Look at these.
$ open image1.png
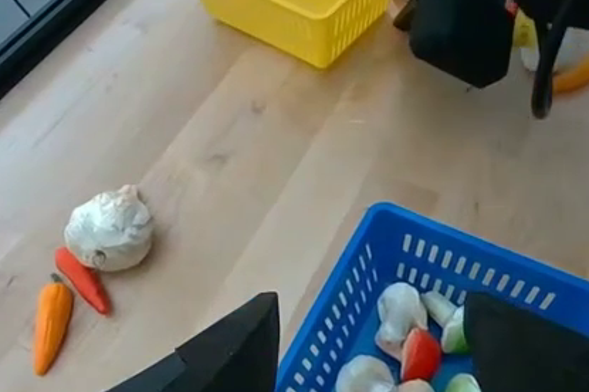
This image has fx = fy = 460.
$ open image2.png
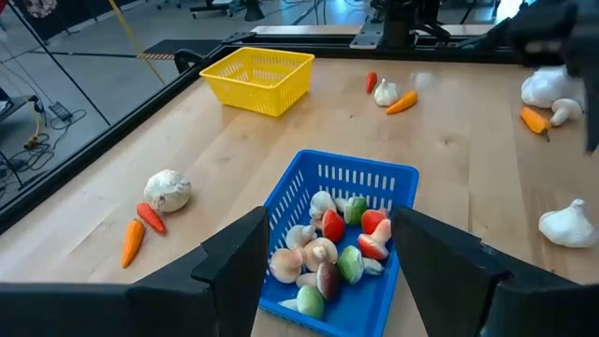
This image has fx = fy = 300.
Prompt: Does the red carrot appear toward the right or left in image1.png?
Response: left

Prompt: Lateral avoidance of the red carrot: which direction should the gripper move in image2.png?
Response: right

